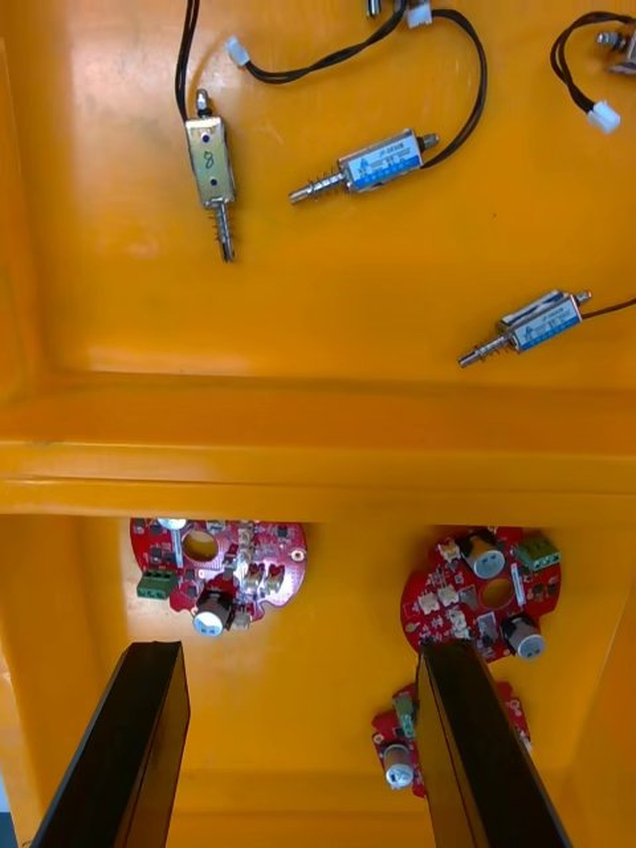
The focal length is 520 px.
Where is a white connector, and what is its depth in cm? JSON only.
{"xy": [603, 115], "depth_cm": 15.4}
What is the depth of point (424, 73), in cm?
19.7
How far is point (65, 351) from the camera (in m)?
0.235
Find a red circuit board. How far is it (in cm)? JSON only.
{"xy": [239, 549], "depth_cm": 25.8}
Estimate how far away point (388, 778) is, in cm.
30.1
